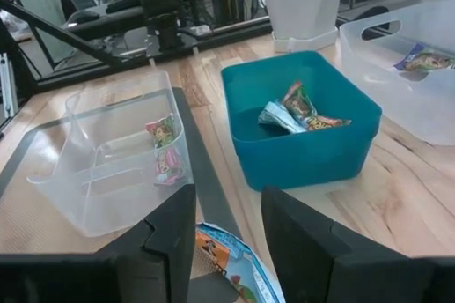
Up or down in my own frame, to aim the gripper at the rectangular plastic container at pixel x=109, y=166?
Down.
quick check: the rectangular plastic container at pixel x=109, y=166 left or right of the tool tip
Left.
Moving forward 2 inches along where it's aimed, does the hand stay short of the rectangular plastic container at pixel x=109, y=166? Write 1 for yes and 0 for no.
1
